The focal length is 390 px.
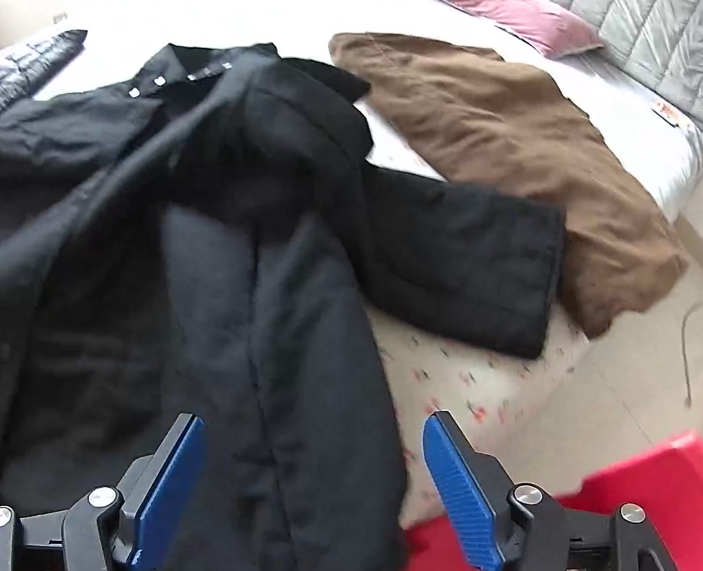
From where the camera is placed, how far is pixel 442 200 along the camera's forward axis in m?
0.372

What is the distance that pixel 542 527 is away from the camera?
0.061 m

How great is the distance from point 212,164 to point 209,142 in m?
0.021

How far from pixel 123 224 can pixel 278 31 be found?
1.961 ft

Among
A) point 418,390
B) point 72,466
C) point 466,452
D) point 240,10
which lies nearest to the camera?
point 466,452

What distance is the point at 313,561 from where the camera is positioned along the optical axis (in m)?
0.170

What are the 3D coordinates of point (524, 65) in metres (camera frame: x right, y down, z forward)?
(0.303, -0.381, 0.542)

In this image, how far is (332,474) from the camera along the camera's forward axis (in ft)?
0.634

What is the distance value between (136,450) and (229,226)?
0.590 feet

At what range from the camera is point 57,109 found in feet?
1.202

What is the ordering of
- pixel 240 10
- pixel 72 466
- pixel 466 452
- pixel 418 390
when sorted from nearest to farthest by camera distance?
pixel 466 452
pixel 72 466
pixel 418 390
pixel 240 10

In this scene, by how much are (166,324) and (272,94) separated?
204 millimetres

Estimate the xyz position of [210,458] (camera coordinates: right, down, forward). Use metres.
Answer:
(-0.080, 0.099, 0.197)

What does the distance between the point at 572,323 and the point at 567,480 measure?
0.594m

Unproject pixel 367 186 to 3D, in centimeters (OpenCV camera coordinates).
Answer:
(1.5, -9.2, 35.2)

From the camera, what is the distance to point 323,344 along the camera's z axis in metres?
0.236

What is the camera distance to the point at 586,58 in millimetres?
954

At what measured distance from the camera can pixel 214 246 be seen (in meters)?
0.283

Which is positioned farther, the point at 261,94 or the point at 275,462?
the point at 261,94

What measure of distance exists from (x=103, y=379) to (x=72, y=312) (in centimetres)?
7.4

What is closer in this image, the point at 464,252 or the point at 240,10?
the point at 464,252

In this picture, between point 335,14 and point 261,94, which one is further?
point 335,14

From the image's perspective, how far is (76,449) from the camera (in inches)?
7.67
